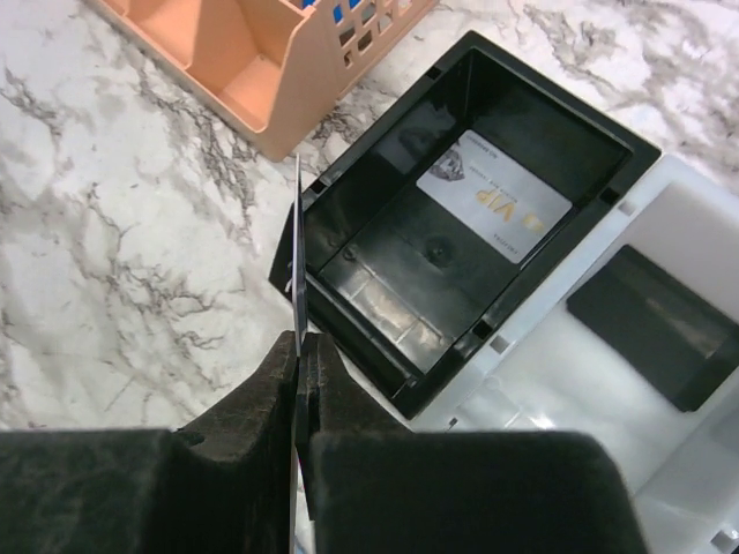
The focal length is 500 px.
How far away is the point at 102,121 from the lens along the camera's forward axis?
0.393m

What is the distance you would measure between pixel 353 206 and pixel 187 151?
6.20 inches

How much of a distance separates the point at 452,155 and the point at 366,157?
92 millimetres

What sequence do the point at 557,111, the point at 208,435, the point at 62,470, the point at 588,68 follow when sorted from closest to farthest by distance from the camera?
the point at 62,470
the point at 208,435
the point at 557,111
the point at 588,68

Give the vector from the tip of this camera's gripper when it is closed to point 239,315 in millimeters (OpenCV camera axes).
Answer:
(-70, 7, 187)

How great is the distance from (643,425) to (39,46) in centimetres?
55.0

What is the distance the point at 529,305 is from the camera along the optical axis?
0.237 m

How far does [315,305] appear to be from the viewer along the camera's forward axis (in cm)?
28.7

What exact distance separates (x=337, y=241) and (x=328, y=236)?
0.054 feet

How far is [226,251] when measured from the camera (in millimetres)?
349

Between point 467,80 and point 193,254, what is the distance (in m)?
0.215

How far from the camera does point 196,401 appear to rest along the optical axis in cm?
32.3

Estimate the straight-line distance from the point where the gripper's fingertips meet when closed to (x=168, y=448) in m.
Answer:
0.114

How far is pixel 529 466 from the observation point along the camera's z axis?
0.109 ft

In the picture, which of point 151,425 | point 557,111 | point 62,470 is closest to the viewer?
point 62,470

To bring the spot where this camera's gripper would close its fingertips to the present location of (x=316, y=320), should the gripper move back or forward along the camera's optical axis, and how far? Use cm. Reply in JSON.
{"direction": "forward", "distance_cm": 14.2}

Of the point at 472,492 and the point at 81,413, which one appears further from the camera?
the point at 81,413

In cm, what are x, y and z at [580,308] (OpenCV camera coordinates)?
(12.4, 1.9, 30.7)

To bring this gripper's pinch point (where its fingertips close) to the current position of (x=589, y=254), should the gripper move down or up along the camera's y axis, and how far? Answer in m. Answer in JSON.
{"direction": "up", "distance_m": 0.030}

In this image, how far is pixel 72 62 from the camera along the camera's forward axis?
41.4 centimetres

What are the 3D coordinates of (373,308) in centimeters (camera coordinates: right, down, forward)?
(0.2, 2.1, 32.5)

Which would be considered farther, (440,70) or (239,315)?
(239,315)

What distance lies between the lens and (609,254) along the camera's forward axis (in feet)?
1.017

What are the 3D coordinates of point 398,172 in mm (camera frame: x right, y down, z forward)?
(18, -66, 319)

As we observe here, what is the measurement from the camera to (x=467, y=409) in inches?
11.92

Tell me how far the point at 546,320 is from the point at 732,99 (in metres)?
0.187

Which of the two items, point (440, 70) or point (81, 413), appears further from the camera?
point (81, 413)
